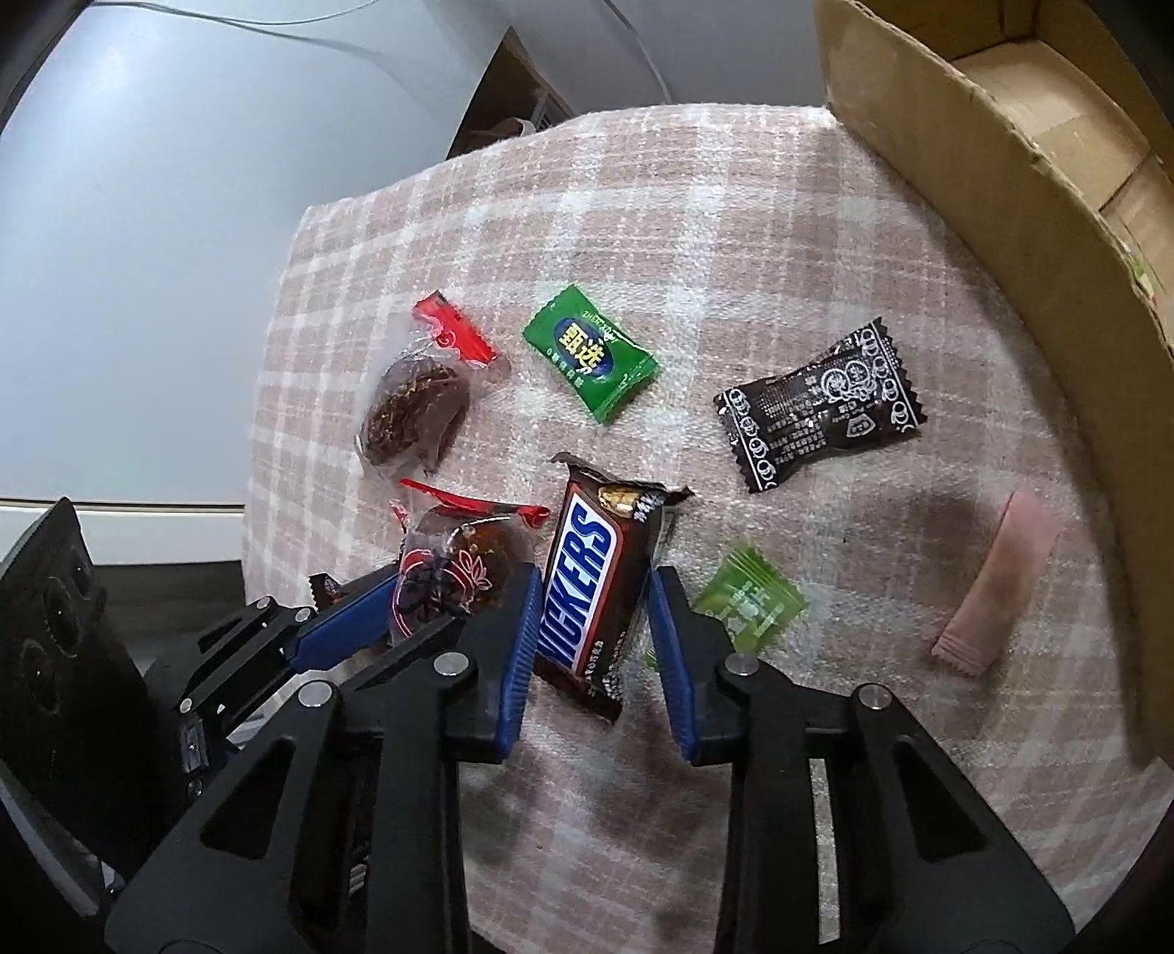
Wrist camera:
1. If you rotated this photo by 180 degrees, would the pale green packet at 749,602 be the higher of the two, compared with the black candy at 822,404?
yes
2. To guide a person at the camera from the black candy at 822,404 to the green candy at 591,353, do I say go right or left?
left
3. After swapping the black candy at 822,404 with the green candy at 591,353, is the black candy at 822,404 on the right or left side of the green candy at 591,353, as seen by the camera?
left
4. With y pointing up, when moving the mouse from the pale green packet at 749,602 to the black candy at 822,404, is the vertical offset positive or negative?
positive
